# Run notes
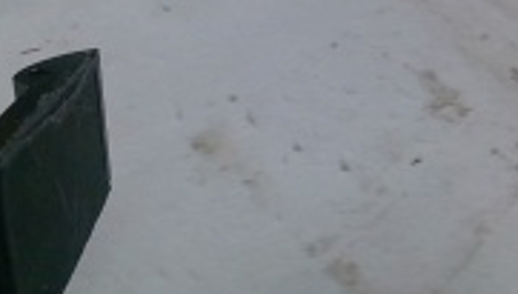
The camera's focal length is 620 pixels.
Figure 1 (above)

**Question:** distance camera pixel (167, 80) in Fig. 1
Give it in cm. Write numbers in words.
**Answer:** nineteen centimetres

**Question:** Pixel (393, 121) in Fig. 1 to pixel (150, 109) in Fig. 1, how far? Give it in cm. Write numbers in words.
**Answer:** seven centimetres

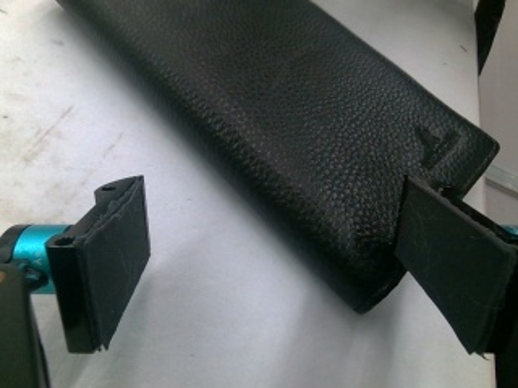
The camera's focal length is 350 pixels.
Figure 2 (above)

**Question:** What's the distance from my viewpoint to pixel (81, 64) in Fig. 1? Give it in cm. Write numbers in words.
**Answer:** nine centimetres

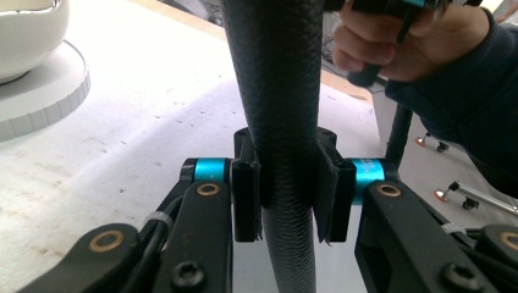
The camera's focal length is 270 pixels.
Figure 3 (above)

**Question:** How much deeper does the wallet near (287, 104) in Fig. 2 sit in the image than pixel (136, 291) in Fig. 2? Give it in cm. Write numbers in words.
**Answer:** two centimetres

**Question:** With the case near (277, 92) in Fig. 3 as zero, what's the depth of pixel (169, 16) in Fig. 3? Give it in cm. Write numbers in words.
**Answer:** thirty-five centimetres

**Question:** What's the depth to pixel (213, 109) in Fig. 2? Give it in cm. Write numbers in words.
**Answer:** twelve centimetres

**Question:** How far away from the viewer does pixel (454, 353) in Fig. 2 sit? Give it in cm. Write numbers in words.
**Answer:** eleven centimetres

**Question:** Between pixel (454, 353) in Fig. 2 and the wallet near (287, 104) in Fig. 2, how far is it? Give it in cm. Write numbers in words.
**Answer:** ten centimetres

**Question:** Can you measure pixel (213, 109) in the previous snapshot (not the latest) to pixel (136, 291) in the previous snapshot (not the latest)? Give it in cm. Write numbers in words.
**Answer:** seven centimetres

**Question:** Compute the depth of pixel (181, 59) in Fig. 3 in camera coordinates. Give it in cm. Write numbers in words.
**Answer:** thirty-two centimetres

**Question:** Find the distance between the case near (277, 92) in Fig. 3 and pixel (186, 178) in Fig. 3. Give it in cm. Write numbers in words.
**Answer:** four centimetres

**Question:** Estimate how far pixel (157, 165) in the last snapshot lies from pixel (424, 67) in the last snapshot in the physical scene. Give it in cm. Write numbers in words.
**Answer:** twenty-two centimetres

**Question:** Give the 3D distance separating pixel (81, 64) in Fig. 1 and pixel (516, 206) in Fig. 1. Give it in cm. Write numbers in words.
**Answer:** thirteen centimetres

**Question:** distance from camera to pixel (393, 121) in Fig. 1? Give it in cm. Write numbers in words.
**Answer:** nineteen centimetres

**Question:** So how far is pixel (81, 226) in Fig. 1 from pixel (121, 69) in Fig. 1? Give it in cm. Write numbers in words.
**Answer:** eleven centimetres

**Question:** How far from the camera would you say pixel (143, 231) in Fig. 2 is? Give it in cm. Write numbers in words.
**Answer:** nine centimetres

